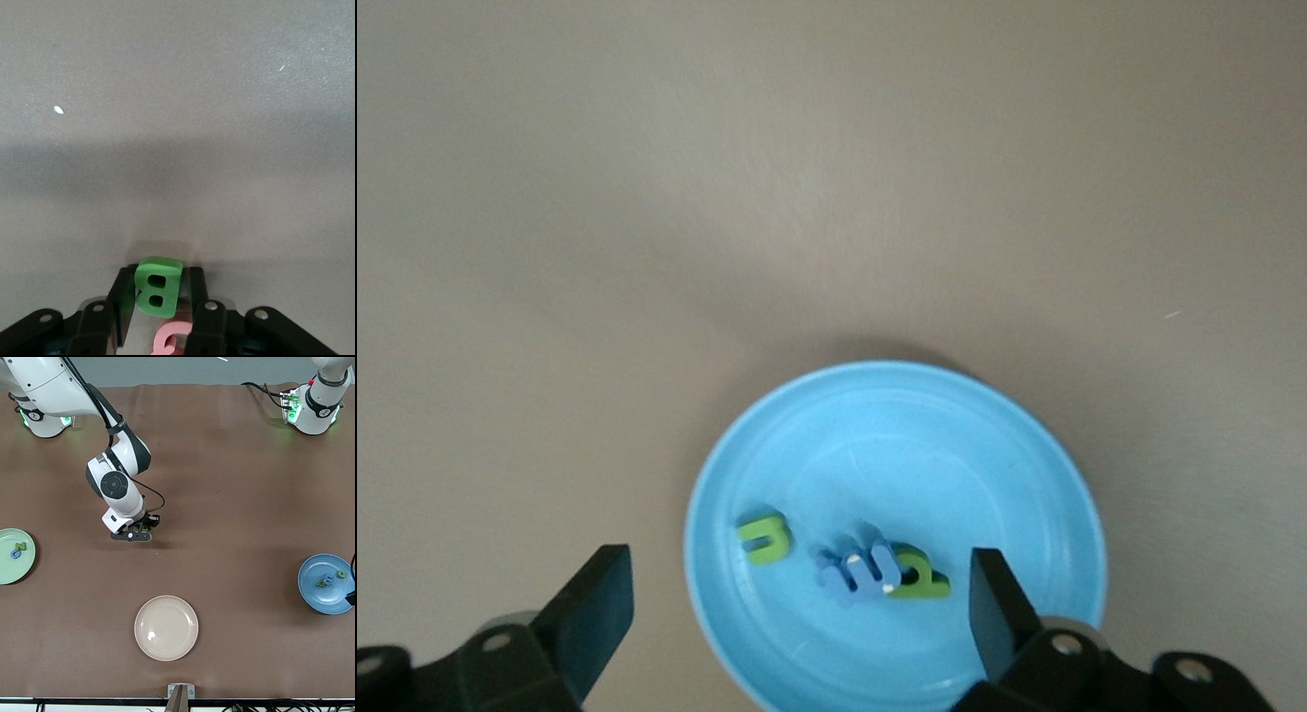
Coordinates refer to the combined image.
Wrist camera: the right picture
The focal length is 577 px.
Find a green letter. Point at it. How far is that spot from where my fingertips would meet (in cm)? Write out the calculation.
Where the fingertips would meet: at (801, 580), depth ≈ 16.4 cm
Green letter: at (765, 535), depth ≈ 29.9 cm
Ahead = object depth − fingertip depth = 29.9 − 16.4 = 13.5 cm
Right of the fingertips ≈ -2.6 cm
Down from the fingertips ≈ 2.8 cm
Distance = √(ahead² + right² + down²) = √(13.5² + (-2.6)² + 2.8²) = 14.0 cm
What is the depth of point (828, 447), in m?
0.29
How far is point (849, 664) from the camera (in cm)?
30.3
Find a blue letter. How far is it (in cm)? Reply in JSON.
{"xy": [858, 571], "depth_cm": 28.4}
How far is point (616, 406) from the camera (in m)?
0.31
